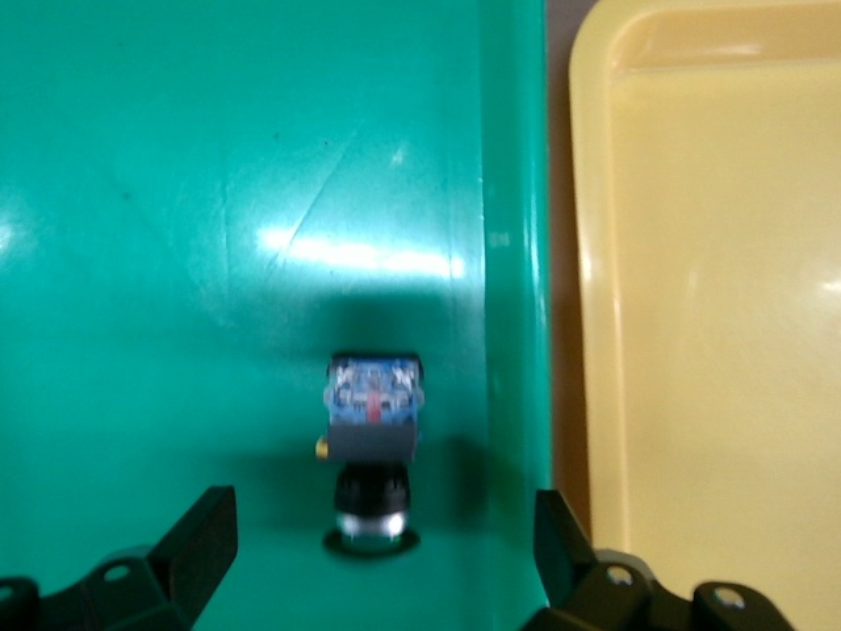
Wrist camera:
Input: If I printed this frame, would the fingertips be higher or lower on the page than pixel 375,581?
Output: higher
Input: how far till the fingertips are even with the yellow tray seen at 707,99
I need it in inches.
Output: approximately 2.6 inches
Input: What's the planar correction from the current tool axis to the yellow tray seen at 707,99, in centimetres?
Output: 13.2 centimetres right and 14.6 centimetres up
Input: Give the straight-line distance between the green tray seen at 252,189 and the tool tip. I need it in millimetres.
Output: approximately 133 millimetres
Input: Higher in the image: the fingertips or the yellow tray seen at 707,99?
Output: the yellow tray seen at 707,99
